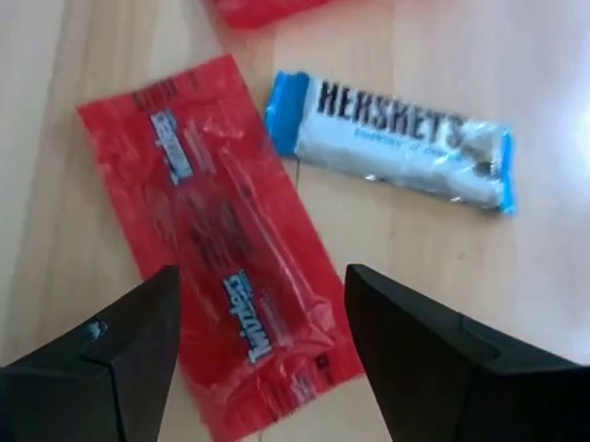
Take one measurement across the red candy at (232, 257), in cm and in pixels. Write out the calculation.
Real size ≈ 10.9 cm
Opposite edges: (160, 82), (295, 409)
Size in the image = √((295 − 160)² + (409 − 82)²) = 354 px
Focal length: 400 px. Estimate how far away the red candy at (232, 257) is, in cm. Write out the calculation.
Depth = focal length × real size / size in the image = 400 × 10.9 / 354 = 12.3 cm
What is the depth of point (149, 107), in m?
0.128
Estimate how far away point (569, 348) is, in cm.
13.1
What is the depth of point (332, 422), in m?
0.116
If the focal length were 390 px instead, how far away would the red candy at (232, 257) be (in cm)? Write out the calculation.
Depth = focal length × real size / size in the image = 390 × 10.9 / 354 = 12.0 cm
